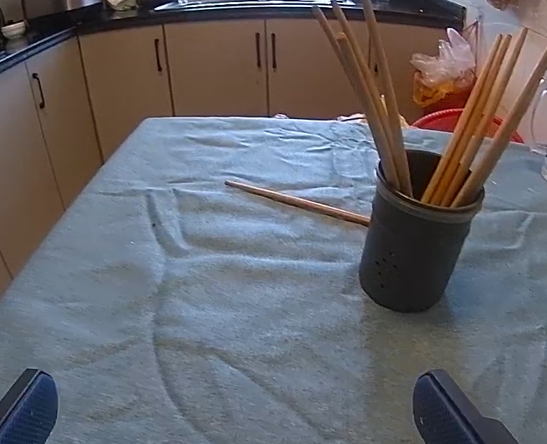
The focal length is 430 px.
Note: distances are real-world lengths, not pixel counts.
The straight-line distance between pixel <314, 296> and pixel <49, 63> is 1377 mm.
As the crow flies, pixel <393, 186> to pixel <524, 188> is 308 mm.
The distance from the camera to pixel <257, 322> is 310 mm.
